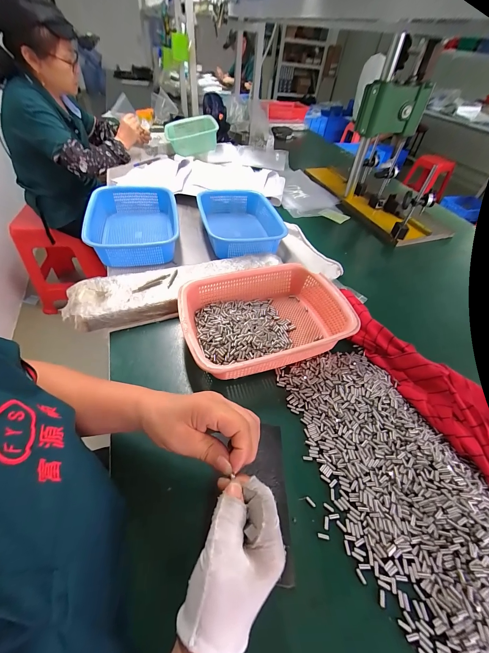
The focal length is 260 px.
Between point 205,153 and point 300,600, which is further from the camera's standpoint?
point 205,153

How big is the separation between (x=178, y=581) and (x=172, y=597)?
0.012 metres

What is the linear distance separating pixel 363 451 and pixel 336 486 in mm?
65

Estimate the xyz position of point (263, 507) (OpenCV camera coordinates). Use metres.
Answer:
(0.016, 0.151, 0.216)

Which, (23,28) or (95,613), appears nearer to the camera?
(95,613)

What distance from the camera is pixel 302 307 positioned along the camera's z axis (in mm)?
556

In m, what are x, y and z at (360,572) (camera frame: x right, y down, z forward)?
(0.130, 0.276, 0.289)

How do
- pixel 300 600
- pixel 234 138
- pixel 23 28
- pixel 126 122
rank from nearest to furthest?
pixel 300 600
pixel 23 28
pixel 126 122
pixel 234 138

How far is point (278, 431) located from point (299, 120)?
1.939 meters

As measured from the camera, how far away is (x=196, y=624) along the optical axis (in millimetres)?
179

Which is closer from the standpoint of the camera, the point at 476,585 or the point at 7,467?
the point at 7,467

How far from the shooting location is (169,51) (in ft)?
3.997

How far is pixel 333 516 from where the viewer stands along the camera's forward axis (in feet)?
1.055

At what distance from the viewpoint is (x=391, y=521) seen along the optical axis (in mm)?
317

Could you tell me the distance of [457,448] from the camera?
1.211 feet

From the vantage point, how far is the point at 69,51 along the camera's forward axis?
0.795 metres

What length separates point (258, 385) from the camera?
44.0cm

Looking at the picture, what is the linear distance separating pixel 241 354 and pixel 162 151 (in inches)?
43.71

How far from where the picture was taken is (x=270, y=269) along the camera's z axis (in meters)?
0.538

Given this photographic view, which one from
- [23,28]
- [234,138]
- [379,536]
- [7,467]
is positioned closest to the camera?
[7,467]

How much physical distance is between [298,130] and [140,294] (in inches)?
67.10

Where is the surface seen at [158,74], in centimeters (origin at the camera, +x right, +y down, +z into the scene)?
(-69.1, -203.3, 208.2)

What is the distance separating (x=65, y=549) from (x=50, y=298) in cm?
151.3
